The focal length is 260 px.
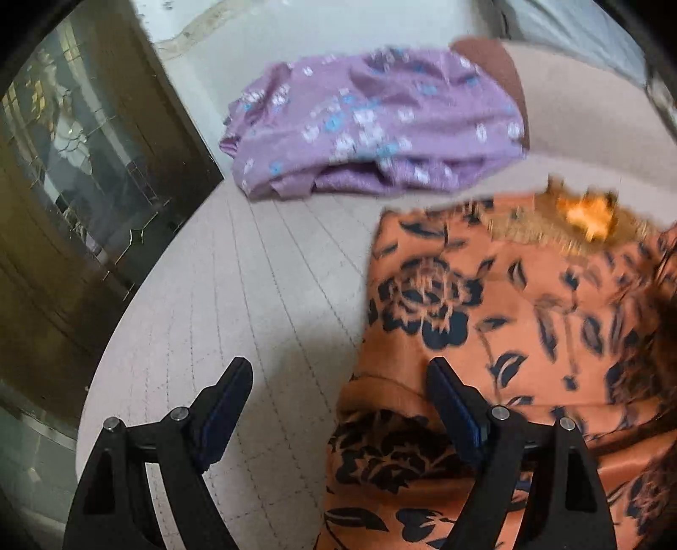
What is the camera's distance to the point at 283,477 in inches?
4.96

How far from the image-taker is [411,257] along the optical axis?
173 millimetres

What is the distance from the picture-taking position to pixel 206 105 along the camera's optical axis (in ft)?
2.220

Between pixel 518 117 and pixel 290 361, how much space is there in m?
0.465

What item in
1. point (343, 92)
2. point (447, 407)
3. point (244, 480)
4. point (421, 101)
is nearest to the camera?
point (447, 407)

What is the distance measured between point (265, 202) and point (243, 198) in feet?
0.228

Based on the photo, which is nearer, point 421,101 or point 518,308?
point 518,308

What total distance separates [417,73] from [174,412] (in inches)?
18.63

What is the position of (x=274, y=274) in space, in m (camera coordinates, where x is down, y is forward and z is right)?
(-0.014, 0.250, -0.062)

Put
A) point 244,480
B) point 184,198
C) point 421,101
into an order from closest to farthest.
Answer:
point 244,480, point 421,101, point 184,198

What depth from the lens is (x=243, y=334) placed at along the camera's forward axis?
0.211 m

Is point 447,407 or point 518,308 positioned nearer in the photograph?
point 447,407

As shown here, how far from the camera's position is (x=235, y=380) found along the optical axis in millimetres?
92

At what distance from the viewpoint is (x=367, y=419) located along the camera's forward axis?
0.117 m

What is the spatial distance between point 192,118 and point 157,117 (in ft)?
0.473

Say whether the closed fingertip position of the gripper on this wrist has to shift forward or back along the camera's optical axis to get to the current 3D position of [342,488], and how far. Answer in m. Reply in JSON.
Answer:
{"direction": "back", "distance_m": 0.034}

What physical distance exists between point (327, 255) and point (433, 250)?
0.104 m

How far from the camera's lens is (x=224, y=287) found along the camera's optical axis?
0.262 m

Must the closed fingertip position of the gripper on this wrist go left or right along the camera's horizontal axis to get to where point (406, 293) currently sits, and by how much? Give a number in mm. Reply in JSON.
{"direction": "right", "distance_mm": 41}

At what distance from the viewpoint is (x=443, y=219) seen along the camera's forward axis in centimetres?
21.0

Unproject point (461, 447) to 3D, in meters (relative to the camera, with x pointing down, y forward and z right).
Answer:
(0.052, 0.066, 0.041)

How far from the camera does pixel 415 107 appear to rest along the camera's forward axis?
0.852ft

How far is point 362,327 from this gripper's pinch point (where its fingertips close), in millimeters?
57

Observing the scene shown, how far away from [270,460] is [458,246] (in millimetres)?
199

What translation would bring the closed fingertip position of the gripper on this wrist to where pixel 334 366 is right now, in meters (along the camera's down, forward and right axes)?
(0.018, 0.039, -0.002)

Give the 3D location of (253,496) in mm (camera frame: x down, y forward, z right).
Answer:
(133, 119, -53)

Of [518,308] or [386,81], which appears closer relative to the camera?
[518,308]
